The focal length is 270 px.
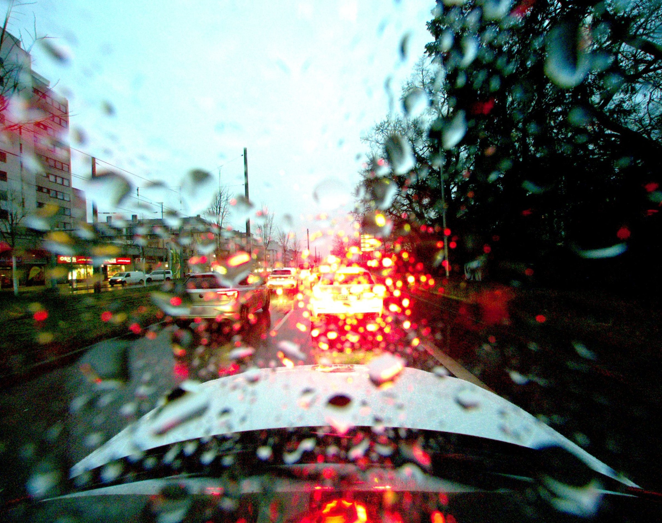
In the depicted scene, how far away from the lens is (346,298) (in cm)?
624

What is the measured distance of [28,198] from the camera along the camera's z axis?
41.6 metres

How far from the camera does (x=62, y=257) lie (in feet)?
123

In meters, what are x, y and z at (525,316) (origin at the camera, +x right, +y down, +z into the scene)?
(4.62, 1.30, 6.37)

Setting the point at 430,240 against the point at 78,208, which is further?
the point at 78,208

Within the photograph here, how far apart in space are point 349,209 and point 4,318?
3130cm

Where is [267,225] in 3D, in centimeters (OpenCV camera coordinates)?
(-564, -315, 2397)

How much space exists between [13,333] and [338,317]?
7.34m

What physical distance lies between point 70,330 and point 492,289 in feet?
35.3

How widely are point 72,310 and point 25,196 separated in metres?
50.3

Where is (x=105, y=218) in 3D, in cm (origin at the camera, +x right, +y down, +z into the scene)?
(-2633, -496, 3111)

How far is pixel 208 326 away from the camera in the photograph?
242 inches

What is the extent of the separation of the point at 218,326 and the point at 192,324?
0.60 metres

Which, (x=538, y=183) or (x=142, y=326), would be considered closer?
(x=142, y=326)

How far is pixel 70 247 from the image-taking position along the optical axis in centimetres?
3181

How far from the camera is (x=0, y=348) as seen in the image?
4.69 m

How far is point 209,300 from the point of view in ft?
20.4

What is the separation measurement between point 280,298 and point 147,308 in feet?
23.4

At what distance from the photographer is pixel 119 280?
38379 mm

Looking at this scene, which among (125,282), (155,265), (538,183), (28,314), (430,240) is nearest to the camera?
(538,183)

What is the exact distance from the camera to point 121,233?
31.4 meters

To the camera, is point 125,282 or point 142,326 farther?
point 125,282

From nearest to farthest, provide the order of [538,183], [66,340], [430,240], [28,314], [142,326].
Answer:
1. [66,340]
2. [142,326]
3. [538,183]
4. [28,314]
5. [430,240]
